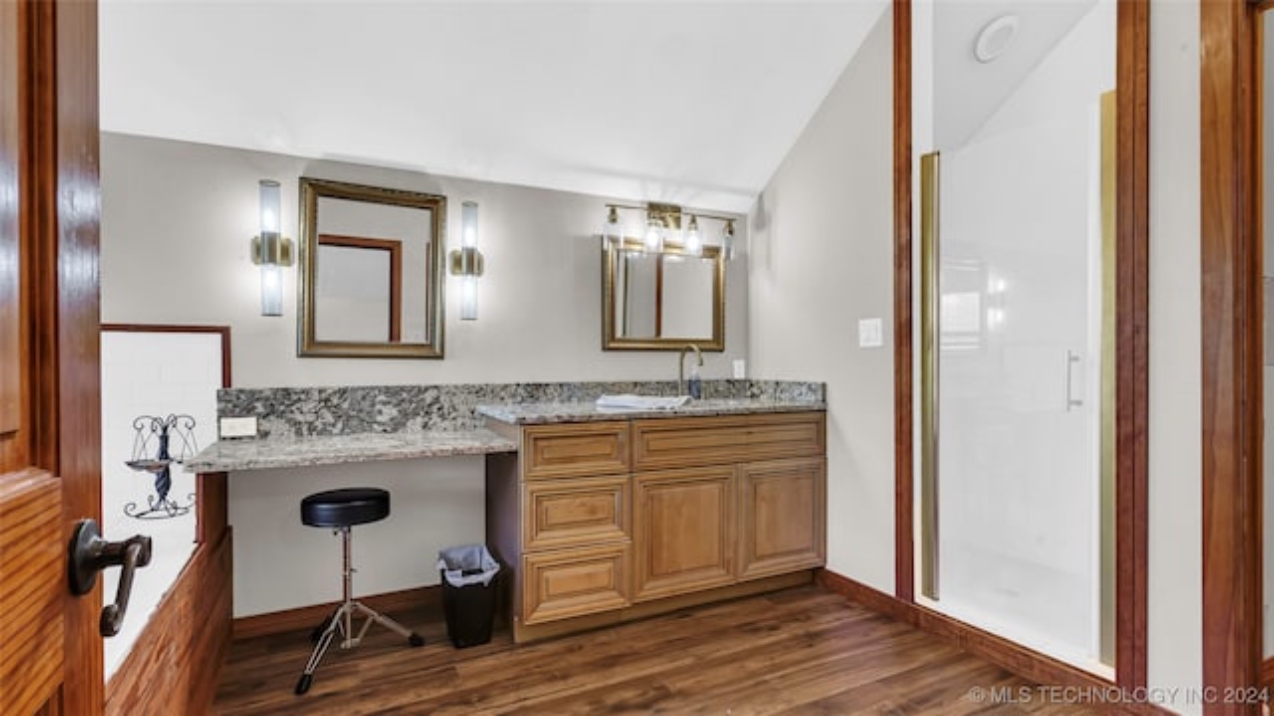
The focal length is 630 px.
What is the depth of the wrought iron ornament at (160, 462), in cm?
237.5
